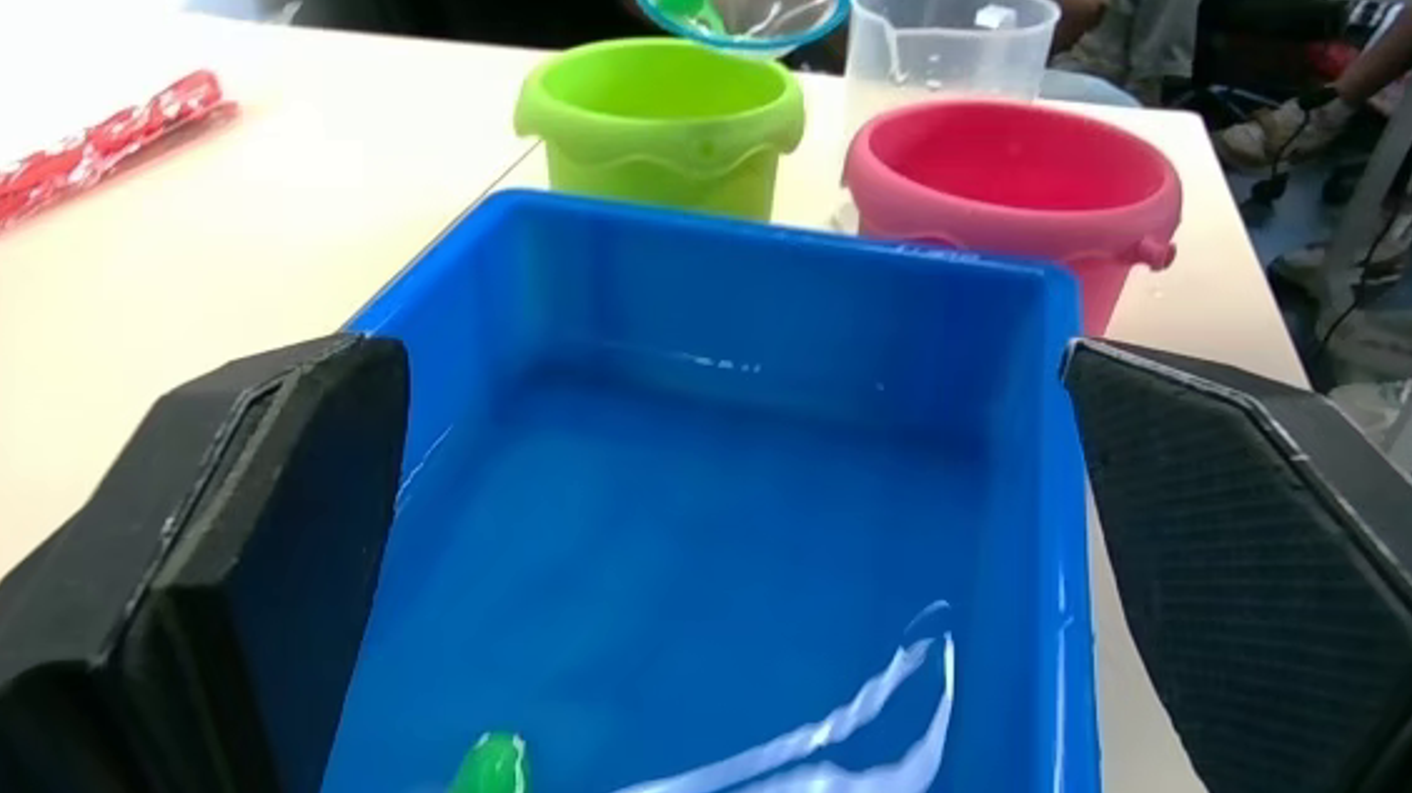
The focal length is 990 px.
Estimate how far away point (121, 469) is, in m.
0.06
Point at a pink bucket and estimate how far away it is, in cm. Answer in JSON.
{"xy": [987, 176], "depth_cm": 39.9}
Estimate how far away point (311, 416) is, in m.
0.07
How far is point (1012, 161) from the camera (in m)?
0.40
